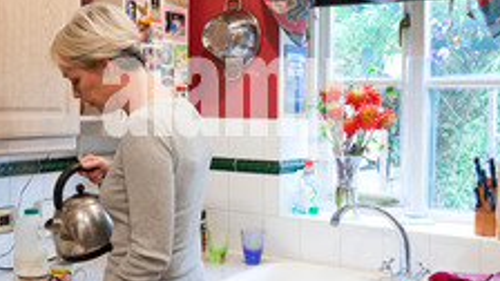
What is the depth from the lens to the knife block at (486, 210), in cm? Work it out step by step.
Opposite edges: (480, 189), (480, 236)
Real span across the view ≈ 15.5 cm
Span in the image = 236 − 189 = 47 px
Focal length ≈ 650 px
Depth = focal length × real span ÷ span in the image = 650 × 15.5 ÷ 47 = 214.4 cm
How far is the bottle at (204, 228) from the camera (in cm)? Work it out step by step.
Opposite edges: (203, 209), (205, 253)
Real span across the view ≈ 17.7 cm
Span in the image = √((205 − 203)² + (253 − 209)²) = 44 px
Depth = focal length × real span ÷ span in the image = 650 × 17.7 ÷ 44 = 261.5 cm
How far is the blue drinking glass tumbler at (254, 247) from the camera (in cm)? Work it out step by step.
Opposite edges: (252, 228), (252, 265)
Real span across the view ≈ 14.0 cm
Span in the image = 265 − 228 = 37 px
Depth = focal length × real span ÷ span in the image = 650 × 14.0 ÷ 37 = 245.9 cm
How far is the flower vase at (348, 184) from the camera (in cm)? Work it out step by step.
Opposite edges: (348, 154), (348, 204)
Real span across the view ≈ 18.6 cm
Span in the image = 204 − 154 = 50 px
Depth = focal length × real span ÷ span in the image = 650 × 18.6 ÷ 50 = 241.8 cm
